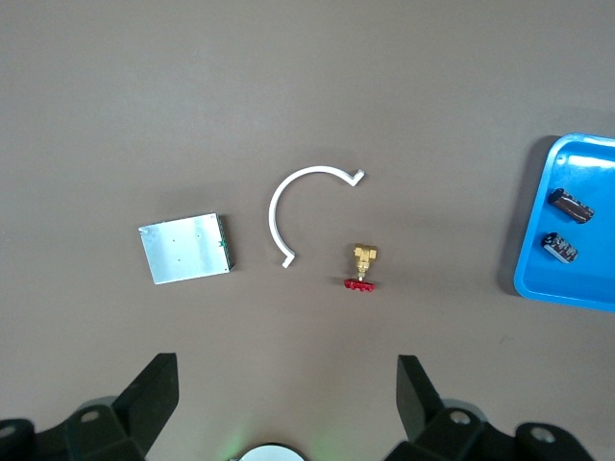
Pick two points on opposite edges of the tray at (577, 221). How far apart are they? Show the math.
Physical size ≈ 26.5 cm
Opposite edges: (564, 136), (564, 303)
Apparent size = 303 - 136 = 167 px
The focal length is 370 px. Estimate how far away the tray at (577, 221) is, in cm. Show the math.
Distance = focal length * physical size / apparent size = 370 * 26.5 / 167 = 58.7 cm
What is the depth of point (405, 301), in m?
0.64
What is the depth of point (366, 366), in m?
0.67
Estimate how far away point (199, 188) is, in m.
0.61
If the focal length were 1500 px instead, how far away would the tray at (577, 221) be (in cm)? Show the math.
Distance = focal length * physical size / apparent size = 1500 * 26.5 / 167 = 238.0 cm
